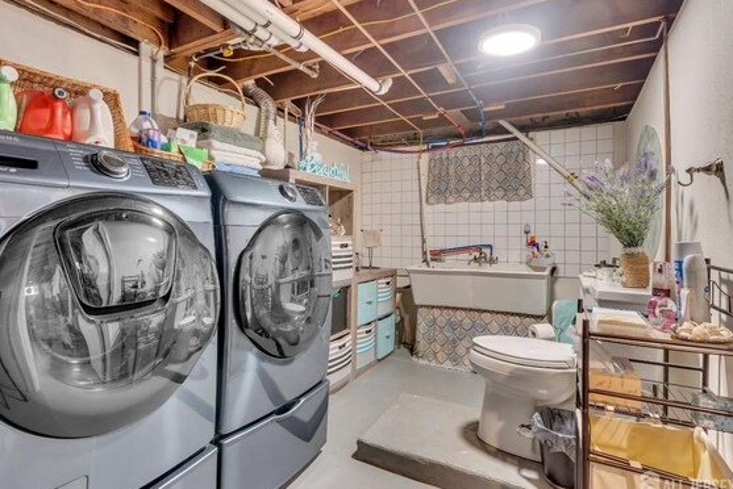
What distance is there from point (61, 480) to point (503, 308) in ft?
9.62

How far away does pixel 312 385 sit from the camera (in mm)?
1751

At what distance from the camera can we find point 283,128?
117 inches

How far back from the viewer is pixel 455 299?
3.31 m

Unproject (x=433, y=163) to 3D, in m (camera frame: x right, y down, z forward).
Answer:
(0.68, -0.83, 3.79)

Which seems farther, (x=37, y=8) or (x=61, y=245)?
(x=37, y=8)

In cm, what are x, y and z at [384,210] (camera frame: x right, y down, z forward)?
(20, -37, 405)

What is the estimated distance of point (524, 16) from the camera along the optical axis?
193cm

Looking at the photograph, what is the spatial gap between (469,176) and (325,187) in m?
1.55

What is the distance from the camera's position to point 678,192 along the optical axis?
175 cm

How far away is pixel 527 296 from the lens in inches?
120

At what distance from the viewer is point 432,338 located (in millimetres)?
3431

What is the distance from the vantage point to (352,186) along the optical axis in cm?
299

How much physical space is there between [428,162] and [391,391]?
223 cm

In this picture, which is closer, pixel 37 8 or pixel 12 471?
pixel 12 471

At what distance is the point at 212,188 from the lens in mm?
1323

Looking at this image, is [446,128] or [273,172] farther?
[446,128]

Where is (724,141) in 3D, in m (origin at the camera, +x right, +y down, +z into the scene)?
(1.14, -0.33, 1.21)

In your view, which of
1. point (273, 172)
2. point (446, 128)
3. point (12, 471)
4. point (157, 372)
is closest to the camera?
point (12, 471)

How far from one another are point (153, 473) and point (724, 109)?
6.75ft

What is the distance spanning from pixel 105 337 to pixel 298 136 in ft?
8.29

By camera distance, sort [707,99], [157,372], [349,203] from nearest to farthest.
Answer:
[157,372], [707,99], [349,203]

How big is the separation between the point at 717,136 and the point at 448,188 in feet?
8.13
